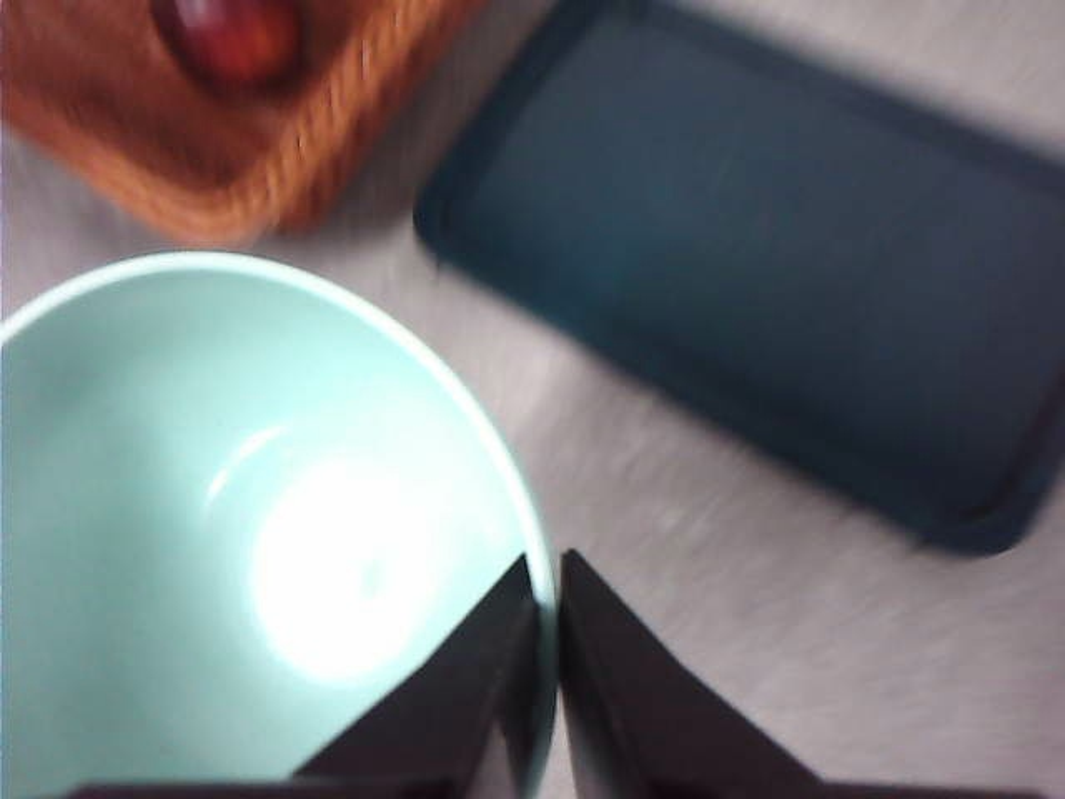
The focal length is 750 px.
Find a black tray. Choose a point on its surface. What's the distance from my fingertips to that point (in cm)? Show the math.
Where the fingertips would meet: pixel (551, 577), depth ≈ 12.3 cm
Black tray: pixel (766, 268), depth ≈ 29.8 cm
Forward = object depth − fingertip depth = 29.8 − 12.3 = 17.5 cm
Right of the fingertips ≈ 8.7 cm
Down from the fingertips ≈ -8.1 cm
Total distance = √(forward² + right² + down²) = √(17.5² + 8.7² + (-8.1)²) = 21.2 cm
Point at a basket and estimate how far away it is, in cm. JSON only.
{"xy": [285, 167], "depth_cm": 27.8}
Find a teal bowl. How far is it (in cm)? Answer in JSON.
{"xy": [252, 551], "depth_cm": 16.8}
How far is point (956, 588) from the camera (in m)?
0.260
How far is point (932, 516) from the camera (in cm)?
26.2
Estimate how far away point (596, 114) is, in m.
0.331
